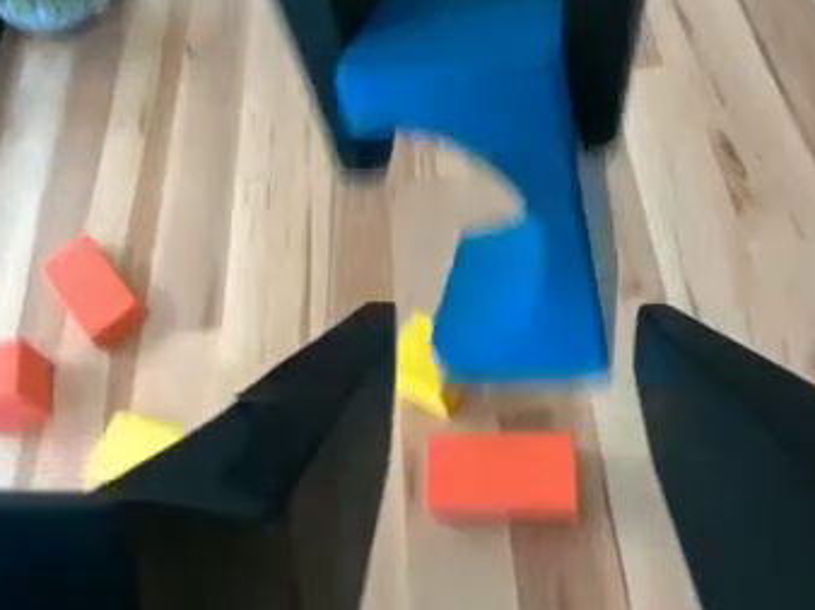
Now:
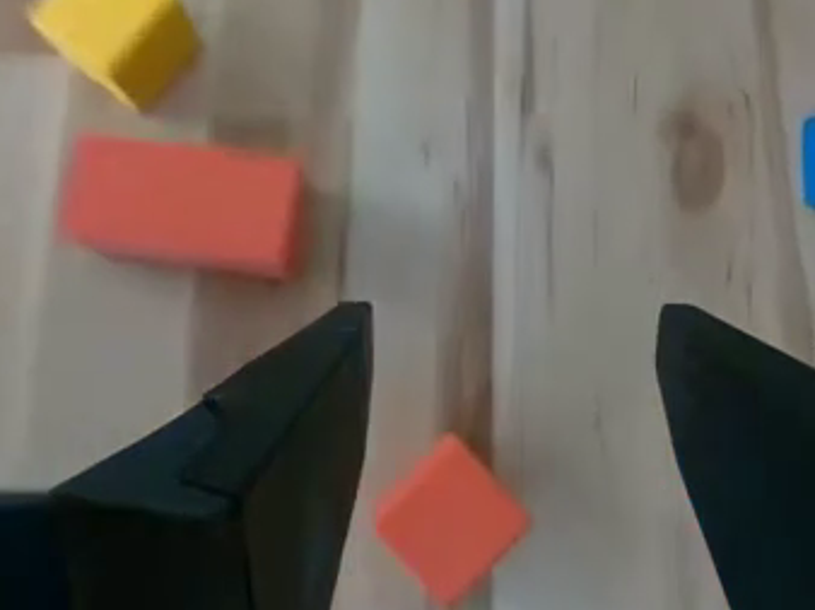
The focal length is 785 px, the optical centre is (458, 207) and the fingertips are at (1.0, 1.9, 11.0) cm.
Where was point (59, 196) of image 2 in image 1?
[408, 485]
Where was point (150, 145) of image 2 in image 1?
[466, 437]
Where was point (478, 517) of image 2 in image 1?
out of view
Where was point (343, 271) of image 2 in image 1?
[609, 510]
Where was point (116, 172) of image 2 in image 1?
[458, 459]
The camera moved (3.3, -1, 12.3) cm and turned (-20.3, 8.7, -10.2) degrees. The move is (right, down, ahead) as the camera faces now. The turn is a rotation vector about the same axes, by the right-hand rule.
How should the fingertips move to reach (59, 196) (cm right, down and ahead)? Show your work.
Match in image 1: (408, 485)
Lens distortion: small
With the camera's turn undone = (408, 485) rotated by (20.3, -8.7, 10.2) degrees = (269, 177)
Disparity in x = 269 - 59 = 210 px
Pixels from centre = 269 - 458 = -189 px
Depth = (focal length * move right - pixels from centre * move ahead) / disparity = (785 * 3.3 - (-189) * 12.3) / 210 = (2590.5 - (-2324.7)) / 210 = 4915.2 / 210 = 23.4 cm
Right of the camera = (x - centre x) * depth / focal length = (59 - 458) * 23.4 / 785 = -11.9 cm
Down from the camera = (y - centre y) * depth / focal length = (196 - 207) * 23.4 / 785 = -0.3 cm
From the fingertips = (right, down, depth) - fingertips = (-11.9, -0.3, 23.4) - (1.0, 1.9, 11.0) = (-12.9, -2.2, 12.4) cm
If I closed now, would that point be between the fingertips? no
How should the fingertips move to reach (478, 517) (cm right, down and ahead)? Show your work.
Match in image 1: out of view, so can't triangulate
Depth ≈ 19.4 cm
Right of the camera = (x - centre x) * depth / focal length = (478 - 458) * 19.4 / 785 = 0.5 cm
Down from the camera = (y - centre y) * depth / focal length = (517 - 207) * 19.4 / 785 = 7.7 cm
From the fingertips = (right, down, depth) - fingertips = (0.5, 7.7, 19.4) - (1.0, 1.9, 11.0) = (-0.5, 5.8, 8.4) cm
If I closed now, would that point be between the fingertips? no
